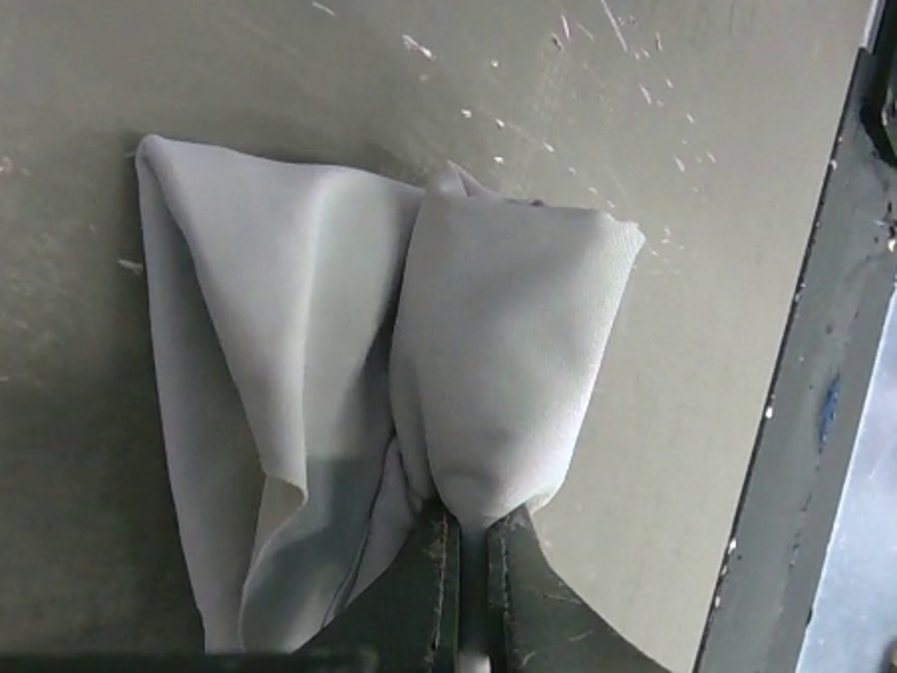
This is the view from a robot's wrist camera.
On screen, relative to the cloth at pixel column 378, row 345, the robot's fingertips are lower.
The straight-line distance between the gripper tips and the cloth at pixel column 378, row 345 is 4.1 centimetres.
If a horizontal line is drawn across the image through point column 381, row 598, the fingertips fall above it.
